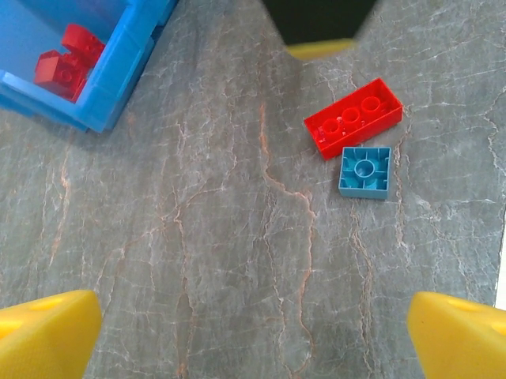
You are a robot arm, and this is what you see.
Query: What's the grasp width for the small light-blue studded plastic brick at pixel [364, 175]?
Result: 3.2 centimeters
Query: the depth at the blue bin at pixel [32, 24]?
Result: 44.6 centimeters
Query: How far off is the small light-blue studded plastic brick at pixel [364, 175] from the blue bin at pixel [32, 24]?
Result: 51.0 centimeters
